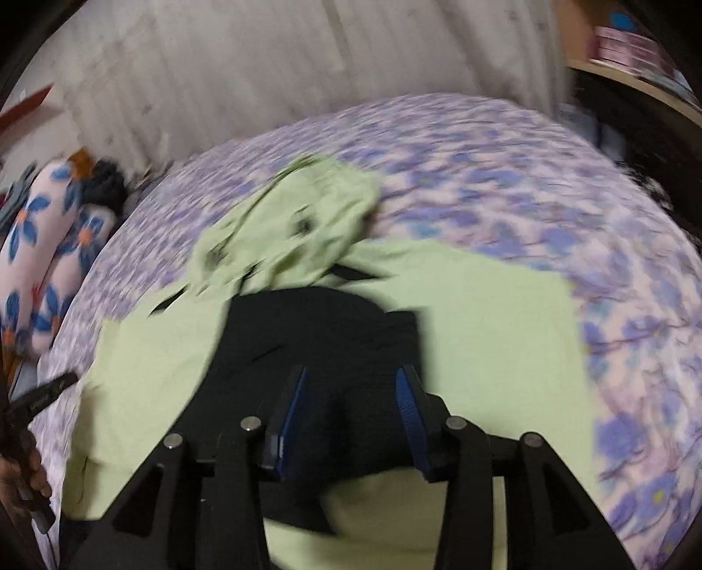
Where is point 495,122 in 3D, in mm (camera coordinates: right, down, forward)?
(344, -430, 472)

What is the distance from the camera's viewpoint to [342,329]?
0.200m

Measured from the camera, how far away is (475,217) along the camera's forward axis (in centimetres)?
28.2

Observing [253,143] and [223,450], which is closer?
[223,450]

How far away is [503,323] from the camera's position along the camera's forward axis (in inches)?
7.49

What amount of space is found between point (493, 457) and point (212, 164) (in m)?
1.025

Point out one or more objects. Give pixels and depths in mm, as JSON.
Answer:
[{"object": "black sleeve", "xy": [324, 333], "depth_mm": 201}]

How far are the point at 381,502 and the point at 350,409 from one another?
0.216ft

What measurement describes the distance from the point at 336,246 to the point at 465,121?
0.523 metres

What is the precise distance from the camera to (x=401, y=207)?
323 millimetres

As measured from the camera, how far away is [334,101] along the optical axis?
2.967 ft

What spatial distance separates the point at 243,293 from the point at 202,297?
0.063 m

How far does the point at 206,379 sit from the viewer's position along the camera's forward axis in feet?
0.674

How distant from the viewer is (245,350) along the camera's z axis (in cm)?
20.9

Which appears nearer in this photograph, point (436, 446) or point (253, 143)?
point (436, 446)

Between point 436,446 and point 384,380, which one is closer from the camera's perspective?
point 436,446

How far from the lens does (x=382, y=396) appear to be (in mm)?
168

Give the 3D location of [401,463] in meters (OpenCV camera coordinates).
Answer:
(0.030, 0.099, 0.141)
